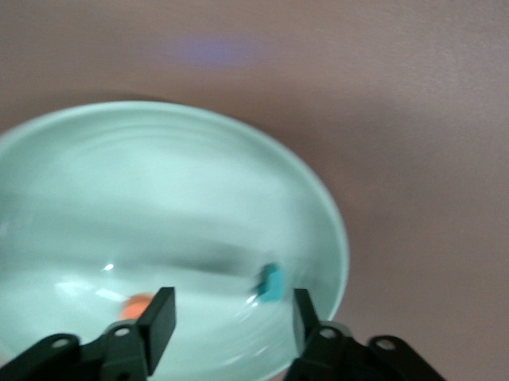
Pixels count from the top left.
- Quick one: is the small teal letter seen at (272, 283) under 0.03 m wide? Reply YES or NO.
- YES
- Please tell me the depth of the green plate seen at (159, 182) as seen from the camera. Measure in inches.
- Seen from the camera, the green plate seen at (159, 182) lies at a depth of 6.2 in.
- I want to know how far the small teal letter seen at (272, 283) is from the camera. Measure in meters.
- The camera sees the small teal letter seen at (272, 283) at a depth of 0.190 m.
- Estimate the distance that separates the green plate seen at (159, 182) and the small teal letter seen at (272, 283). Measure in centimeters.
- The distance separating the green plate seen at (159, 182) and the small teal letter seen at (272, 283) is roughly 9.2 cm.
